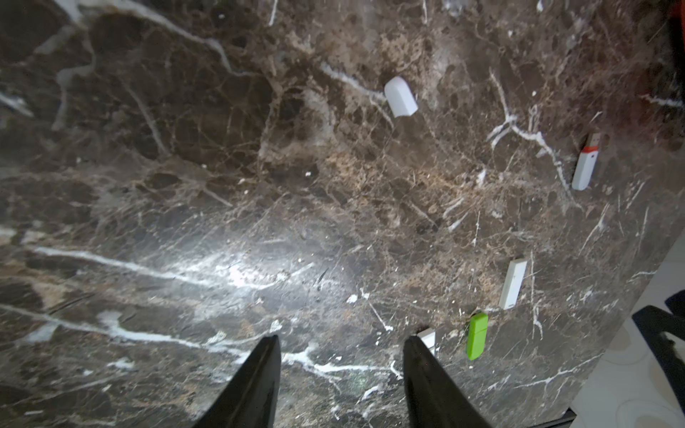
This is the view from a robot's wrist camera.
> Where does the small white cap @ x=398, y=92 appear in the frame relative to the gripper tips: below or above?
above
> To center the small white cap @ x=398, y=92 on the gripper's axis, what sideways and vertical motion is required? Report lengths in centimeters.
right by 3.5 centimeters; up by 8.4 centimeters
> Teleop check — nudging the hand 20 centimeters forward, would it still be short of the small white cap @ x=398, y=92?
nope
